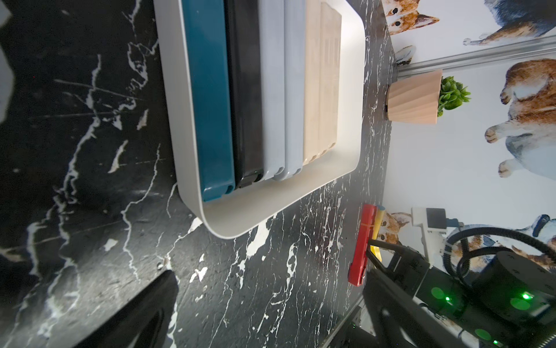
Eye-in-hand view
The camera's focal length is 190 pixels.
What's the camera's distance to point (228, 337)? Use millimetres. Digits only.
181
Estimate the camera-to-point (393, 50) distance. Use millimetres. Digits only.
594
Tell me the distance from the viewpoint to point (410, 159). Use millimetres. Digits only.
658
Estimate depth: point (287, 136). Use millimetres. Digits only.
162
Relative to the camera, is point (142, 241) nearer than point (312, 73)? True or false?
True
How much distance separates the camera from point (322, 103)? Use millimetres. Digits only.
199
